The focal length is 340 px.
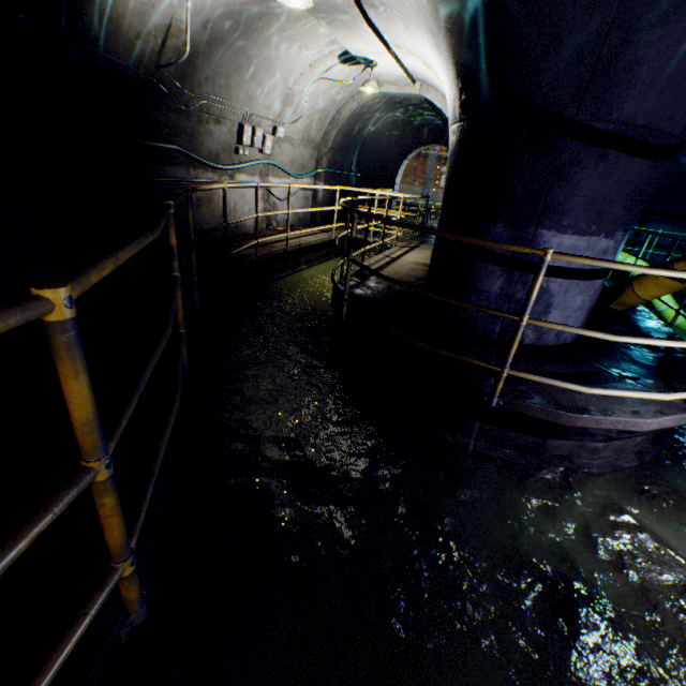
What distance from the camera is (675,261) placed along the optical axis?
4.51 m

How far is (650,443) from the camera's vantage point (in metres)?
3.78

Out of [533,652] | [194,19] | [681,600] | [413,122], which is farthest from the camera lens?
[413,122]

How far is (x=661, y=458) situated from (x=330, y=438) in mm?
3510

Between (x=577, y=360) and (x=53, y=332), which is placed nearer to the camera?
(x=53, y=332)

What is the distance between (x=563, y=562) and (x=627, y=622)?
42 centimetres

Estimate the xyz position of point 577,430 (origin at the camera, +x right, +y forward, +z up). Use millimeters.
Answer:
(2034, 2979, -759)

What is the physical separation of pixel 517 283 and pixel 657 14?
7.25 ft

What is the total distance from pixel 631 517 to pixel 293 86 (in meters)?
9.15

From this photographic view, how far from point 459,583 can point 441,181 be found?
3124 centimetres

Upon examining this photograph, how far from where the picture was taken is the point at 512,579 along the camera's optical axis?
2.39 m

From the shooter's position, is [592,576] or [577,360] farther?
[577,360]

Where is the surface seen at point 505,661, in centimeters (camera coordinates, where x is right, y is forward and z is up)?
(98, 206, -192)

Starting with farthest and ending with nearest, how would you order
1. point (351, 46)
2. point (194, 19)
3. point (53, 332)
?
point (351, 46), point (194, 19), point (53, 332)

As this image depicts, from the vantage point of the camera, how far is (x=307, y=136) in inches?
368

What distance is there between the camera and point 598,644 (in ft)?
6.61

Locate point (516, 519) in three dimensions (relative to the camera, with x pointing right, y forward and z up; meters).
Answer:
(1.46, 2.89, -1.49)

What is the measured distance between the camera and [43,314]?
2.42ft

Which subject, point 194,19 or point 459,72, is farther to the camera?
point 194,19

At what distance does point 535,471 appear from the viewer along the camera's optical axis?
3.22m

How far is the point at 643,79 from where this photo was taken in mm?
2797

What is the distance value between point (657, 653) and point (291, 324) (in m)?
5.54

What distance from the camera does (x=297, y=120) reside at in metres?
8.24
